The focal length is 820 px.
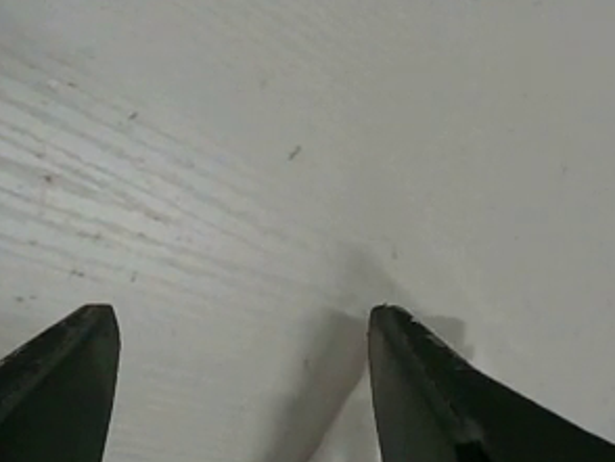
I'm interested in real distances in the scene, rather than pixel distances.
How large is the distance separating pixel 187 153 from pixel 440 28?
0.12 metres

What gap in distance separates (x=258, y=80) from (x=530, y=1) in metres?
0.14

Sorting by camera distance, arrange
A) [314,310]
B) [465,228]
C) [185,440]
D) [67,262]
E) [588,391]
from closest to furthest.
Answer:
[67,262] → [185,440] → [314,310] → [465,228] → [588,391]

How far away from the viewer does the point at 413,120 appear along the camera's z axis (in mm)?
282

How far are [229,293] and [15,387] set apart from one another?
0.430 ft

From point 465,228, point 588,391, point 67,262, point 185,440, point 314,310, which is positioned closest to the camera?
point 67,262

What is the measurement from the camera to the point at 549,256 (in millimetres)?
340

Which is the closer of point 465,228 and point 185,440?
point 185,440

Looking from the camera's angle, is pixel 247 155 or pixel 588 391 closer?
pixel 247 155

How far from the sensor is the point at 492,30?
1.021ft

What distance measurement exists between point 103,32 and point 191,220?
5.5 cm

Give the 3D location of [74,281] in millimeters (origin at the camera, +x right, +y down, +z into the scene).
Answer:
(-58, 12, 199)

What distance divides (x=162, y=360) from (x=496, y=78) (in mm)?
174

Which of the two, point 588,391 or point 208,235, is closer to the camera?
point 208,235

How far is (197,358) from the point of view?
0.736 feet

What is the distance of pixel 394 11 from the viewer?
275mm

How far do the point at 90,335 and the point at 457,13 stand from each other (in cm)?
20.9

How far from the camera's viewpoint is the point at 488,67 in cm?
31.0

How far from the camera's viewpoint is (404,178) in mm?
280

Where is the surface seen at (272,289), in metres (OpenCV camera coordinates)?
(-0.011, 0.017, 0.242)

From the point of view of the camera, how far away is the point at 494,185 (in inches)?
12.38

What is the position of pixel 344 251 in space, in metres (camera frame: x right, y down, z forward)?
(0.011, 0.007, 0.261)

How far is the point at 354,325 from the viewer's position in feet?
0.87
